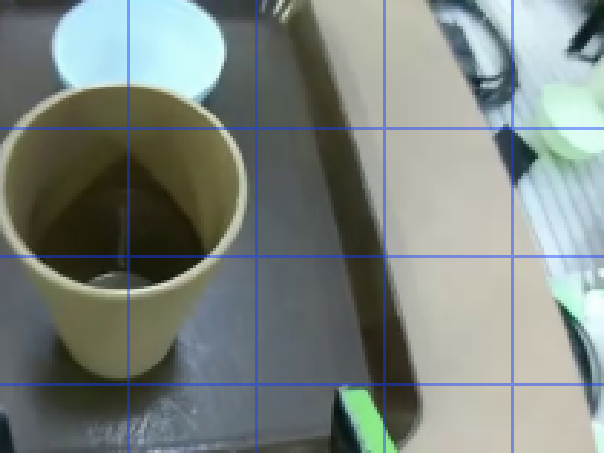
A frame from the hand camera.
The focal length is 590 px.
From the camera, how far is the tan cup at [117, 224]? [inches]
about 11.3 in

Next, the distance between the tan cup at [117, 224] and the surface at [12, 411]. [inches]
about 4.8 in

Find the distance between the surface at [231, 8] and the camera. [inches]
about 19.0 in

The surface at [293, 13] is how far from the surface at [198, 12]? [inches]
about 4.8 in

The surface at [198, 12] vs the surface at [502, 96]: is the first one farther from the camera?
no

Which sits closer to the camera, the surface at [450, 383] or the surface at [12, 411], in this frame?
the surface at [12, 411]

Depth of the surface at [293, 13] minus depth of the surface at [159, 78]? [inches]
about 5.3 in

